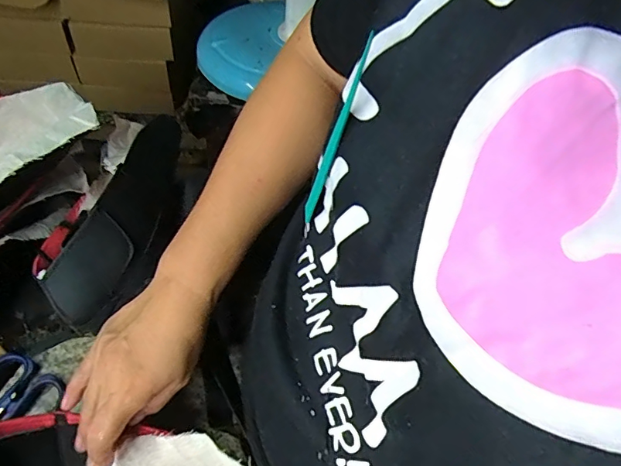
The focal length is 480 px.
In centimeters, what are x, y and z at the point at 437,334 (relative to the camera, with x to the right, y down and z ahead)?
(4.6, 3.8, 18.9)

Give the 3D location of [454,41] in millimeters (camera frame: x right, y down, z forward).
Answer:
(53, -73, 190)

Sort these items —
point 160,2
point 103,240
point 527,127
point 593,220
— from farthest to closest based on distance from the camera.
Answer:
point 160,2 → point 103,240 → point 527,127 → point 593,220

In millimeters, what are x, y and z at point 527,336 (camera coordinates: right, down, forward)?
(67, 32, 163)

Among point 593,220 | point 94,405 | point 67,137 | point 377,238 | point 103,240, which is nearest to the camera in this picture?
point 593,220

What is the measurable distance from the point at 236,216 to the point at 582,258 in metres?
0.242

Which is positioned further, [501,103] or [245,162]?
[245,162]

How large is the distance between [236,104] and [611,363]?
2.439ft

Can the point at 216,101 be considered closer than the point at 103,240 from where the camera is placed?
No

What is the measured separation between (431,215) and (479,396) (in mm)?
69

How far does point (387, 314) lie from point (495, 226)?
2.34 inches

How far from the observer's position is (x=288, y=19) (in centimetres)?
81.4

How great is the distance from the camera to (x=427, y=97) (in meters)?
0.195

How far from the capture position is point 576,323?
152 mm

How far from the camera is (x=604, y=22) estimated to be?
0.141 meters

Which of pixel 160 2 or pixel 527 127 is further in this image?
pixel 160 2

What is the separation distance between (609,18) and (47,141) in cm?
42.8

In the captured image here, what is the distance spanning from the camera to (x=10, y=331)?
1.476 ft

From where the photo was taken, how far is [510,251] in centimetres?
17.4

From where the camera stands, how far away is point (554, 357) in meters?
0.155

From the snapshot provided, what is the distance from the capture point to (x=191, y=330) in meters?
0.340

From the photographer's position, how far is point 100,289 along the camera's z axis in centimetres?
38.5

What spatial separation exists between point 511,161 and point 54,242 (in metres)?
0.432
